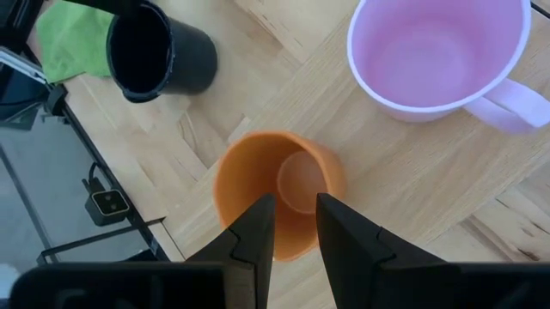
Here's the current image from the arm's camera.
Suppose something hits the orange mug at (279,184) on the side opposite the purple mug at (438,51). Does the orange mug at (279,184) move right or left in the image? right
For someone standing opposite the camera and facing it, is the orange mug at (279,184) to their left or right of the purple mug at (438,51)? right
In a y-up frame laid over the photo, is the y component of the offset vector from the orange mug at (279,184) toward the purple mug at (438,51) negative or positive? positive
